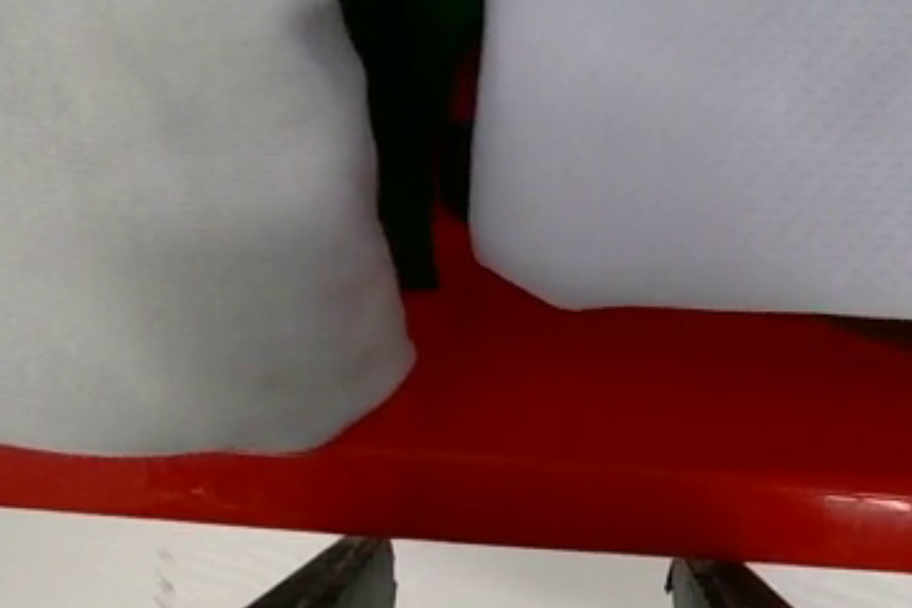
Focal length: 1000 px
With the gripper as reference, the cloth at (60, 159) sits to the left.
The depth of the cloth at (60, 159) is 90 mm.
